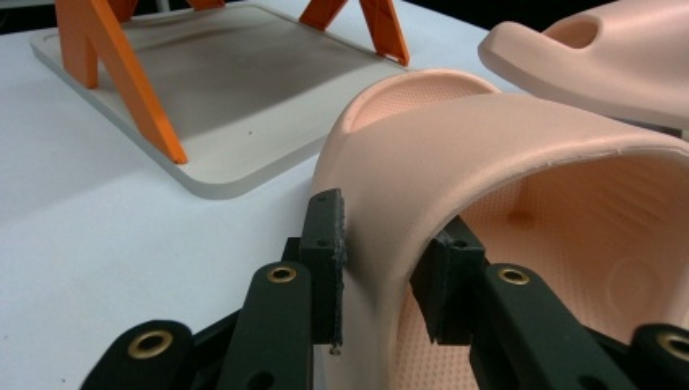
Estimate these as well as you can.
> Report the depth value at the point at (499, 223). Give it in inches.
Roughly 6.7 in
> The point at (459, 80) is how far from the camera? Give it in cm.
Roughly 17.0 cm
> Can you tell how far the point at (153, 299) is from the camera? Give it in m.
Roughly 0.145 m
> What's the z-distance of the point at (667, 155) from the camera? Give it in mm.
Roughly 83 mm
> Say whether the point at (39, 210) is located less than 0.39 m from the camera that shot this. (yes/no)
Yes
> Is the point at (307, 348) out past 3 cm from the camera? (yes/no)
Yes
